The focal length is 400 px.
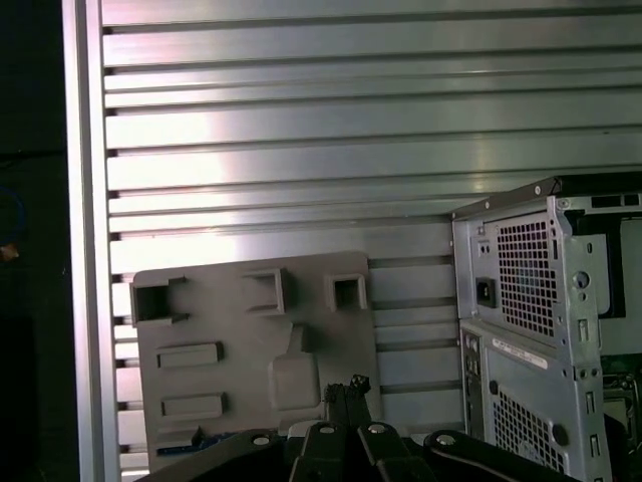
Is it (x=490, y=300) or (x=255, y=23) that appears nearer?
(x=490, y=300)

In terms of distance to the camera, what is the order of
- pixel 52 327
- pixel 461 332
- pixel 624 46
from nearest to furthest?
pixel 461 332 → pixel 624 46 → pixel 52 327

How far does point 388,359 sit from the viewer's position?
1.236 feet

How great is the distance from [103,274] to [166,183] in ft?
0.342

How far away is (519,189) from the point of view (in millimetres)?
249

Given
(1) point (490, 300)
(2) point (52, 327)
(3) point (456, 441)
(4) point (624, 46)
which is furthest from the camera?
(2) point (52, 327)

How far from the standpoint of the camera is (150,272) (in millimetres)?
369

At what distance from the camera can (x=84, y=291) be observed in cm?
37.1

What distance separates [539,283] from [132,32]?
0.420m

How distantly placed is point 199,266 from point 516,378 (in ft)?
0.901

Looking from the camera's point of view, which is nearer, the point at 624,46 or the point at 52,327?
the point at 624,46

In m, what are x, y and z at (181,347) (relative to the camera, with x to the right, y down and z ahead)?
(-0.124, 0.091, 0.356)

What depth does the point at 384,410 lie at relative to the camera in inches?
14.75

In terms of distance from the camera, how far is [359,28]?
0.385 metres

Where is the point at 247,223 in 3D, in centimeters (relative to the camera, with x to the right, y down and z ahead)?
(-6.9, -2.2, 37.8)

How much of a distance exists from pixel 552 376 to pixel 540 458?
0.204ft

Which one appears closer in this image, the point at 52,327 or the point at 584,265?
the point at 584,265

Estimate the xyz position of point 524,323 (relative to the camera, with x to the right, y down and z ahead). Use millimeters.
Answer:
(146, 55, 282)

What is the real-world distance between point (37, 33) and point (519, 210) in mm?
1522

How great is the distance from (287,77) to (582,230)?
0.288m

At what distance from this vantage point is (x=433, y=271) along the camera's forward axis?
380 mm

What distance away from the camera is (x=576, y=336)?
0.683 feet

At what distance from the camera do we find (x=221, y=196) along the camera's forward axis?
1.242 feet
